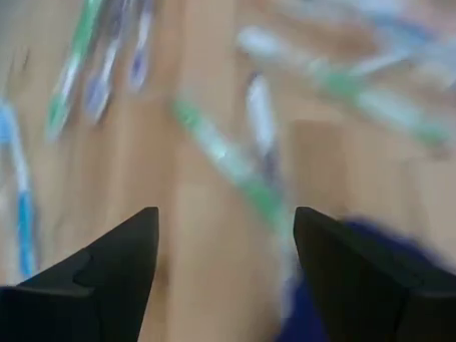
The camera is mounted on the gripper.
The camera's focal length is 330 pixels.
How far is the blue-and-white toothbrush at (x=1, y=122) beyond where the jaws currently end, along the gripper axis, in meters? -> About 0.133 meters.
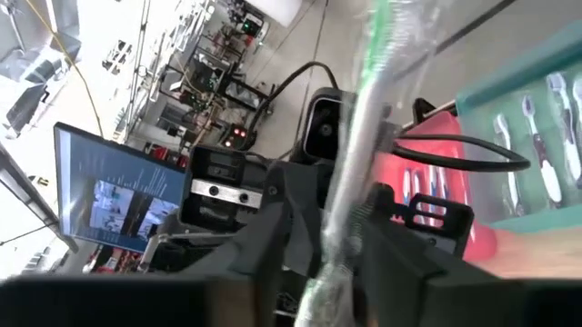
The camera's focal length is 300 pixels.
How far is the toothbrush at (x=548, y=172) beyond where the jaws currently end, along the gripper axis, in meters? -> About 0.274 meters.
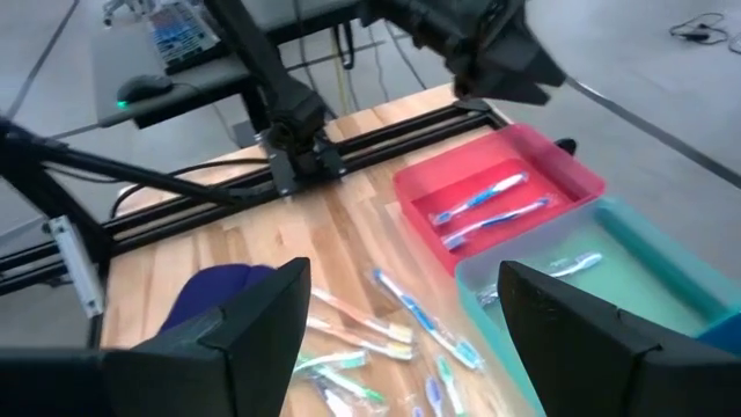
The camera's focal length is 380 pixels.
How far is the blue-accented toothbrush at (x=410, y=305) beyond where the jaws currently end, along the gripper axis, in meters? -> About 0.325 meters.
